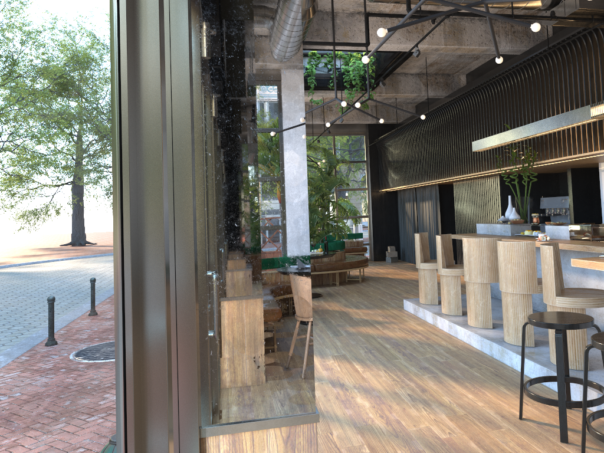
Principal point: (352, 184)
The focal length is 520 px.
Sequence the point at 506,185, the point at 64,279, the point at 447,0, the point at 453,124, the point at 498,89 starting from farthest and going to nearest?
the point at 453,124 > the point at 506,185 > the point at 498,89 > the point at 447,0 > the point at 64,279

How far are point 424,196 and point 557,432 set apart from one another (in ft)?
32.6

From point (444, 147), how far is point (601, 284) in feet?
18.6

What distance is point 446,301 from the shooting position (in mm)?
6463

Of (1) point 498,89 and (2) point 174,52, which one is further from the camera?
(1) point 498,89

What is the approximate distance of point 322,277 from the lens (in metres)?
10.7

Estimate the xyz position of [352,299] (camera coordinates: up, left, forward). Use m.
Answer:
(-1.92, -0.01, 8.71)

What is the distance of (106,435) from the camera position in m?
0.74

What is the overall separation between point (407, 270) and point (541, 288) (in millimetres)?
7897

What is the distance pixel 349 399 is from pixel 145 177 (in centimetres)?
356

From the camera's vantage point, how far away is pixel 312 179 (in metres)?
11.0

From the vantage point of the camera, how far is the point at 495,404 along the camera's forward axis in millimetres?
3854

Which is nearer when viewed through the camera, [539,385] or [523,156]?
[539,385]

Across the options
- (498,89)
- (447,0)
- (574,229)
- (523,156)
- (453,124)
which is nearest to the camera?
(447,0)

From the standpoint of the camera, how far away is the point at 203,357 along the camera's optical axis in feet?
5.64

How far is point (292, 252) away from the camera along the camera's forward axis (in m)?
1.80

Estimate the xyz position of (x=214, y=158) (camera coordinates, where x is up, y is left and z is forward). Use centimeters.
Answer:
(9, 46, 176)

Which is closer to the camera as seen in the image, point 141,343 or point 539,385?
point 141,343

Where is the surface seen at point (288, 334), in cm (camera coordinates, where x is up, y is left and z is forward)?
(-51, 21, 178)

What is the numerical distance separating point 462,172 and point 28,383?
9699 millimetres

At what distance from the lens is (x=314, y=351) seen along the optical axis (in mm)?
5560

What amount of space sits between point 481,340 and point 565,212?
4.45m

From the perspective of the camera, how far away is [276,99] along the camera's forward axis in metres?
1.82
